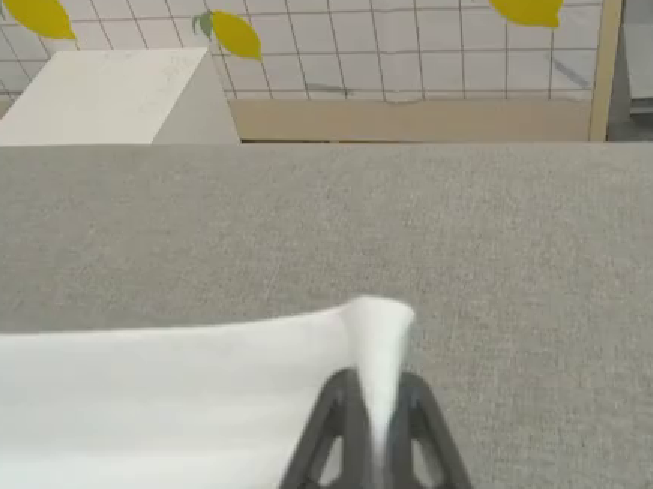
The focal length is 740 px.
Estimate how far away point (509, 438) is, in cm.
25.0
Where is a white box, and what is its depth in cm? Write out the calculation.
Position in the image: (111, 93)
Edges: (19, 95), (224, 94)
Apparent size = √((224 − 19)² + (95 − 94)²) = 205 px
True size ≈ 25.1 cm
Depth = focal length × true size / apparent size = 740 × 25.1 / 205 = 90.6 cm
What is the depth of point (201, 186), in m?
0.375
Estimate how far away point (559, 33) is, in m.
0.790
